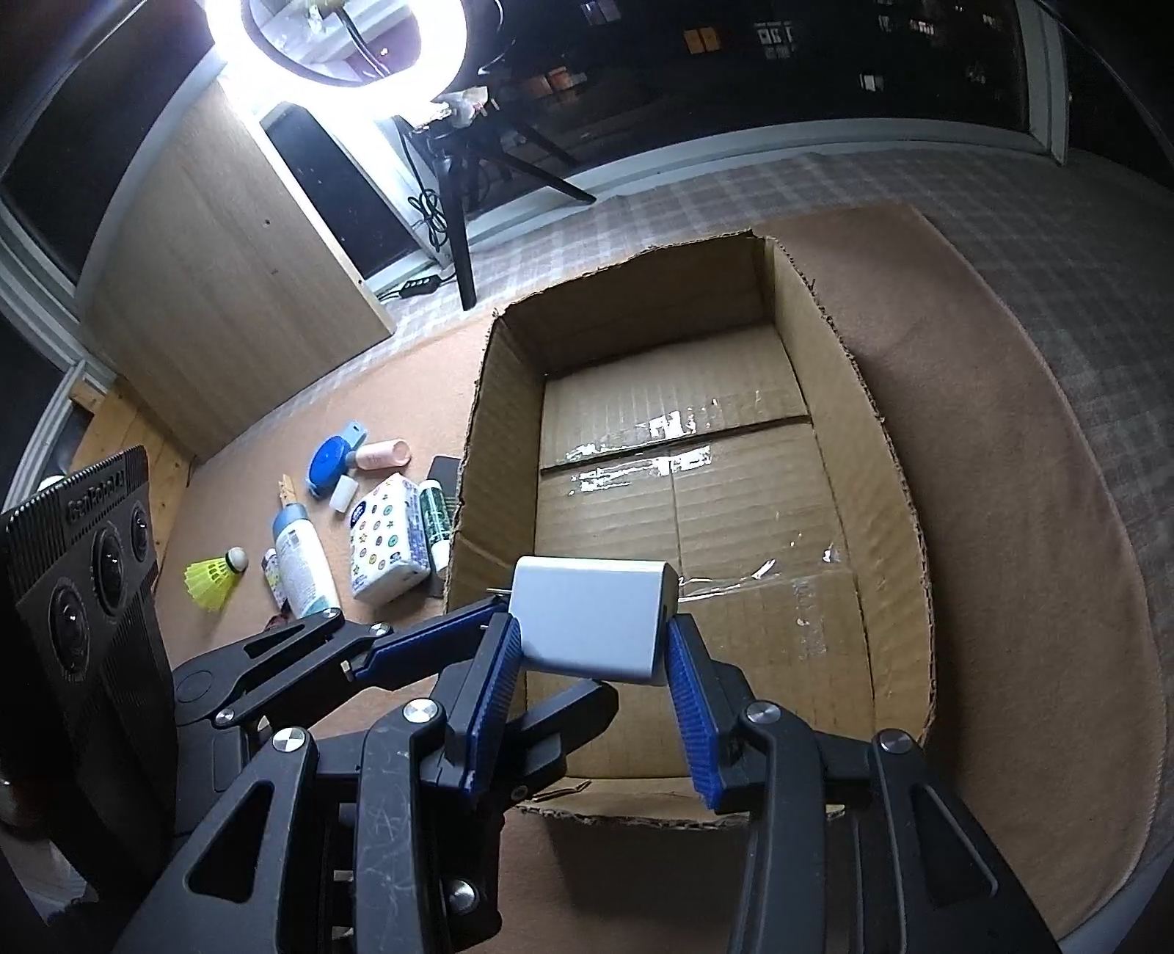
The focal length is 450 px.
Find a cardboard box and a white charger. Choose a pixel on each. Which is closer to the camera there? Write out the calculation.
Cardboard box: pixel (674, 405), depth ~ 25.3 cm
White charger: pixel (588, 617), depth ~ 12.4 cm
Comparison: 12.4 < 25.3
Closer to the camera: white charger
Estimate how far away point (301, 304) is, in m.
0.424
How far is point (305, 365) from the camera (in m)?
0.494
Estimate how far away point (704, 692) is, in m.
0.087
